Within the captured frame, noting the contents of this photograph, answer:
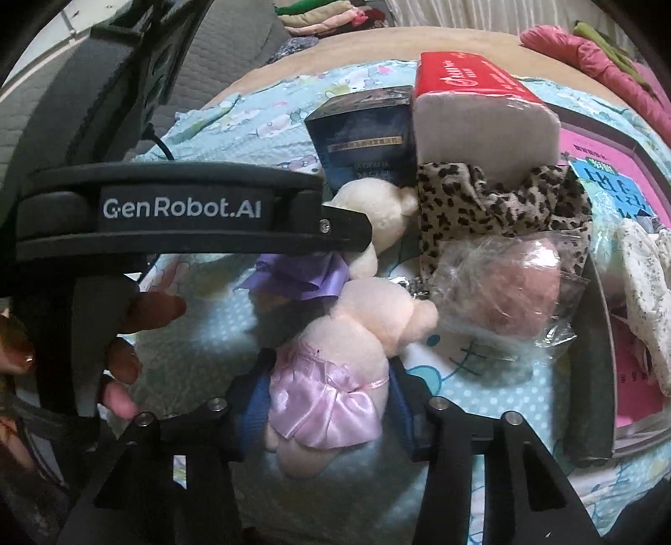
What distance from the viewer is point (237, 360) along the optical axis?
138mm

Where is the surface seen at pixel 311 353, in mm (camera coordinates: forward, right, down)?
(97, -7, 25)

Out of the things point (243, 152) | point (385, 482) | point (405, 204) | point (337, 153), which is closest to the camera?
point (385, 482)

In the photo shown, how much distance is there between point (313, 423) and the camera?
0.277 feet

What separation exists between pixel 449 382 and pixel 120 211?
0.429 feet

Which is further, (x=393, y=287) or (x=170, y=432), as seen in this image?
(x=393, y=287)

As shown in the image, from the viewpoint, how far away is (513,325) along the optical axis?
3.08 inches

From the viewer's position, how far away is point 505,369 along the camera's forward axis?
0.099 metres

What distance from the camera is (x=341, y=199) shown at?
128 millimetres

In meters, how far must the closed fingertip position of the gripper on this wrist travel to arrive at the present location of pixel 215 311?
0.088

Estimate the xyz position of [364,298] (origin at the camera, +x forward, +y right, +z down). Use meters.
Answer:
(0.107, 0.014, 0.005)

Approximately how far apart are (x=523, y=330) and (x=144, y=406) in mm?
225

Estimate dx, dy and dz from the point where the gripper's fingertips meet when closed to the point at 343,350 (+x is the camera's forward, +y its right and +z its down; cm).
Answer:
(-3.4, 0.4, -1.3)

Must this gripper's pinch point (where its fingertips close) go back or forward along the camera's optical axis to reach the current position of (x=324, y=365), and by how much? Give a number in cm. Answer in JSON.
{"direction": "back", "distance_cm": 3.7}

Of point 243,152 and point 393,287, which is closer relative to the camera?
point 393,287

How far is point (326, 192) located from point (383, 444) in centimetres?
18.0

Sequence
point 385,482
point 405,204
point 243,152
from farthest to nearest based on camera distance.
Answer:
point 243,152
point 405,204
point 385,482

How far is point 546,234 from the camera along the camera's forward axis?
0.080 m

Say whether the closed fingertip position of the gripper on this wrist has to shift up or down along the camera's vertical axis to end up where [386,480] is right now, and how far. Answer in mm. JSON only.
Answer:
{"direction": "down", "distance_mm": 47}

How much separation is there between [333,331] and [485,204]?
0.082 meters

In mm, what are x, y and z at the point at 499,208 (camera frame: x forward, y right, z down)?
(87, 70, -33)

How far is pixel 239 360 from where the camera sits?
138 mm

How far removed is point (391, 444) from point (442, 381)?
0.120ft

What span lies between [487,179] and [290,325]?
0.424ft

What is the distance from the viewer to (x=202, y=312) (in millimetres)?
164

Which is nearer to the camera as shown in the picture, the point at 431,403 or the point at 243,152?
the point at 431,403

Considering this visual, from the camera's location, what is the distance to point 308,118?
15.3 cm
